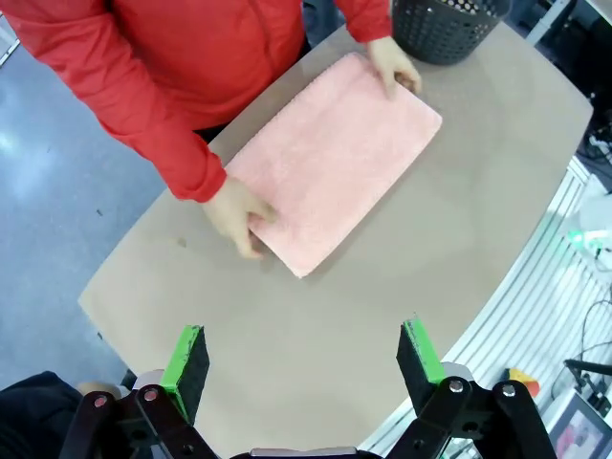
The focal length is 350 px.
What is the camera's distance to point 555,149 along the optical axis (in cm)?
63.4

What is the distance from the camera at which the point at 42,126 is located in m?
1.69

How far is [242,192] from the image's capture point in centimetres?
52.8

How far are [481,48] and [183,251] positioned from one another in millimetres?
813

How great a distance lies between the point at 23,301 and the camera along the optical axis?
1.50 metres

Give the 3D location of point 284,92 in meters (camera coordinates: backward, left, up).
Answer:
(-0.665, 0.042, 0.290)

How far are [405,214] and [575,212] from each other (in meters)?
0.57

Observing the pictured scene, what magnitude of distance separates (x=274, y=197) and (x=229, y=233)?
11.1 centimetres

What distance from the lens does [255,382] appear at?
0.58 m

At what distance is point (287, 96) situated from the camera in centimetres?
66.3

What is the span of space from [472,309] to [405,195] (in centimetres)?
25.0

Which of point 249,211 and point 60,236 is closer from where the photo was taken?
point 249,211

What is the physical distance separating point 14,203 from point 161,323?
186.3 cm

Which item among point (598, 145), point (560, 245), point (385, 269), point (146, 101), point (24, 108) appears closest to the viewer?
point (146, 101)

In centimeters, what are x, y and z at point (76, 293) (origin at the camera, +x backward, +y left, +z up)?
(-150.8, 117.8, -29.9)

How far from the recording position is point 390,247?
0.61 meters

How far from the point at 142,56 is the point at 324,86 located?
0.34 m

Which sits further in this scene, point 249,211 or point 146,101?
point 249,211

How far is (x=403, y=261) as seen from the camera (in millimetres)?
607

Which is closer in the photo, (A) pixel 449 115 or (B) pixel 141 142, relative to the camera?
(B) pixel 141 142

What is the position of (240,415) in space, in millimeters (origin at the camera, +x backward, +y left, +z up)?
(-571, 118, -330)

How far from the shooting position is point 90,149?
1.64 meters

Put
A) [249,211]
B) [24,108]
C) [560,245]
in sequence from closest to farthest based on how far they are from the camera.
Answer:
[249,211]
[560,245]
[24,108]
